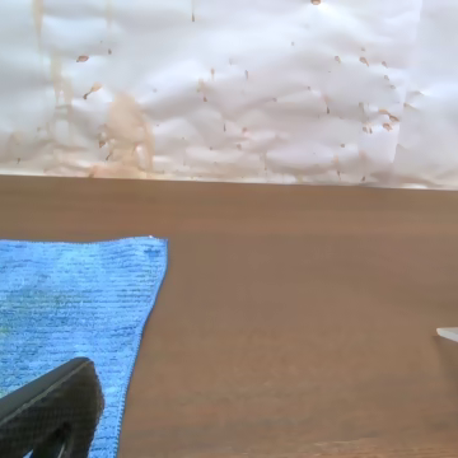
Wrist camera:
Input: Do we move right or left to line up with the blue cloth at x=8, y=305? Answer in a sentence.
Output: With the gripper as reference, the blue cloth at x=8, y=305 sits to the left.
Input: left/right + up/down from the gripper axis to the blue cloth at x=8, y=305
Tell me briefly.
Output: It's 24.9 cm to the left and 13.6 cm down.
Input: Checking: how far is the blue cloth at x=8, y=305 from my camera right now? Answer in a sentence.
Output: In this image, the depth of the blue cloth at x=8, y=305 is roughly 34.4 cm.
